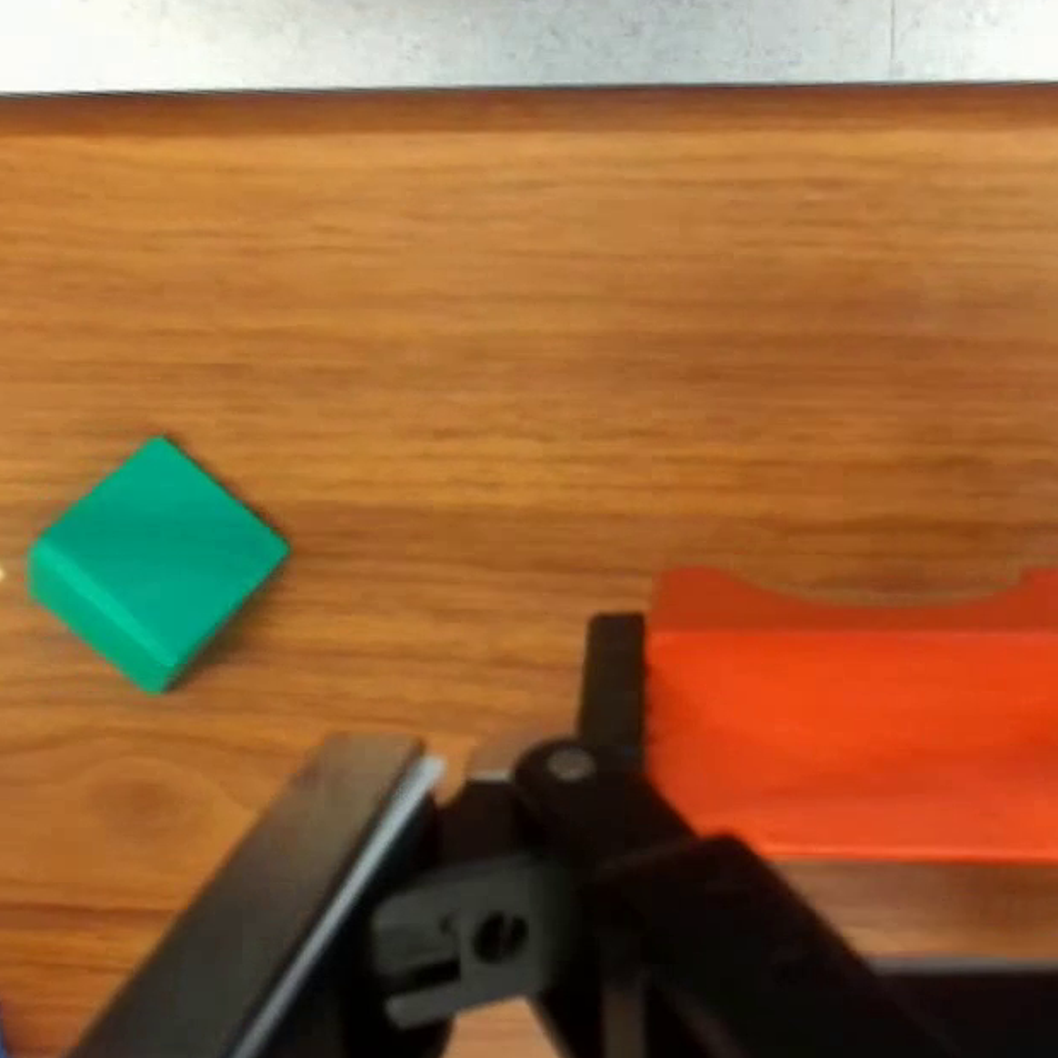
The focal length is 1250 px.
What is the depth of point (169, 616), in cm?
20.0
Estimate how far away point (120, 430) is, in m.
0.210
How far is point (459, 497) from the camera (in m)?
0.209
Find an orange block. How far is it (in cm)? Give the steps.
Pixel: (918, 731)
Opposite edges: (904, 608), (904, 859)
Apparent size = 859 - 608 = 251 px
Actual size ≈ 3.1 cm
Distance = focal length × actual size / apparent size = 1250 × 3.1 / 251 = 15.4 cm
